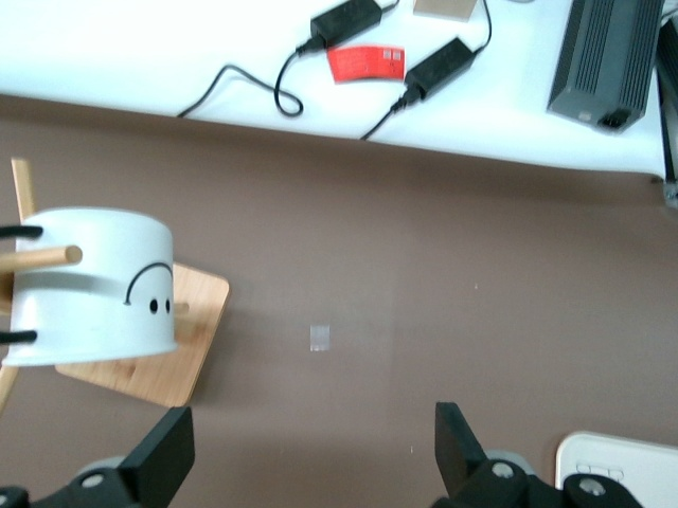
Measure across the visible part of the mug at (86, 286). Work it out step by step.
Physical span: about 8.7 cm
Edges: (83, 208), (89, 361)
Span in the image = sqrt((89 - 83)^2 + (361 - 208)^2) = 153 px
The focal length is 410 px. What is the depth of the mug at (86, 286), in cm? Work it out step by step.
Depth = focal length * physical span / span in the image = 410 * 8.7 / 153 = 23.3 cm
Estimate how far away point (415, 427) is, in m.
0.494
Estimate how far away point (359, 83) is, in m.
0.615
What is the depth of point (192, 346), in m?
0.490
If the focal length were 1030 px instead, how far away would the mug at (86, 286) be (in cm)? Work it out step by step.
Depth = focal length * physical span / span in the image = 1030 * 8.7 / 153 = 58.6 cm
